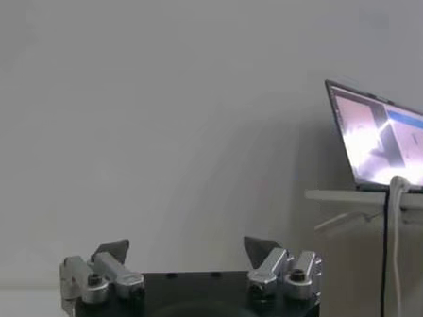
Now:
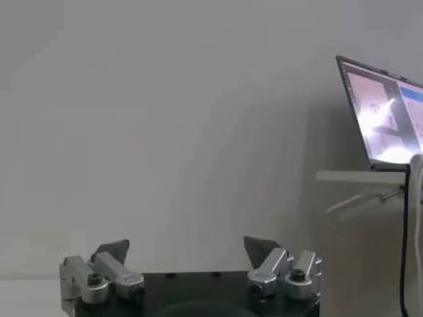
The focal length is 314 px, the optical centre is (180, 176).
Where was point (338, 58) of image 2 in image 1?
[327, 82]
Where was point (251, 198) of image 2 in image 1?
[243, 214]
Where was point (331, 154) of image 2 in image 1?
[321, 172]
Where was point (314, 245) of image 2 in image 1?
hidden
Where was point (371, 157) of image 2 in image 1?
[357, 176]
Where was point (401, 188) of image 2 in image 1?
[383, 208]
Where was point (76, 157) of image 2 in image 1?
[74, 172]
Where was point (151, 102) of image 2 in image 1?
[147, 121]
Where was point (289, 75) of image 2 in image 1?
[280, 97]
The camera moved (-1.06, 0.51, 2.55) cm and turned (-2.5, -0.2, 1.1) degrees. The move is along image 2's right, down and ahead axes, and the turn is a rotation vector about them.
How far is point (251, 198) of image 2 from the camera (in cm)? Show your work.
In image 1: (243, 214)
Lens distortion: small
Without the rotation = (243, 214) rotated by (2.5, 0.2, -1.1) degrees = (244, 199)
Disparity in x = 244 - 251 = -7 px, too small to triangulate
Depth by eye ≈ 68.3 cm
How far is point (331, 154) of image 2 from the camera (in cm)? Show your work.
In image 1: (321, 172)
Lens distortion: small
Without the rotation = (321, 172) rotated by (2.5, 0.2, -1.1) degrees = (322, 156)
Disparity in x = 322 - 331 = -9 px, too small to triangulate
Depth by eye ≈ 76.7 cm
